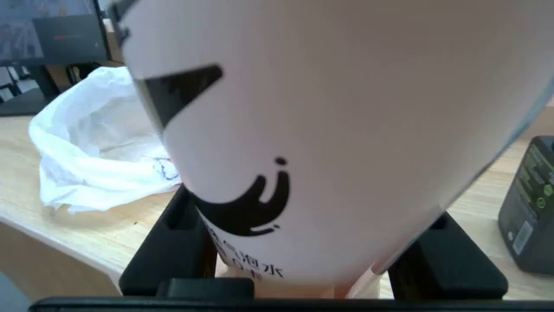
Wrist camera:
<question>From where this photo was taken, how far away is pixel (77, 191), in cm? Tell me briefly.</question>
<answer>The depth of pixel (77, 191) is 35 cm.</answer>
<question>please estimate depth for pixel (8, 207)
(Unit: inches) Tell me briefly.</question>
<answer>Pixel (8, 207) lies at roughly 16 in from the camera.</answer>
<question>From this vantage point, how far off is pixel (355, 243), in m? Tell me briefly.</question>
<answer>From where the picture was taken, pixel (355, 243) is about 0.06 m away.</answer>
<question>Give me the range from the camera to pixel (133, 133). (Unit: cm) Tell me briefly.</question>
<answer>From where the picture was taken, pixel (133, 133) is about 54 cm away.</answer>
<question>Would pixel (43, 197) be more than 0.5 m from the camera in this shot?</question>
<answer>No.</answer>
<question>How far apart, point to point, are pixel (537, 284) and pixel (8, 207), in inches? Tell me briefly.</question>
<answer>Measured in 3D, the distance from pixel (537, 284) to pixel (8, 207) is 25 in.</answer>
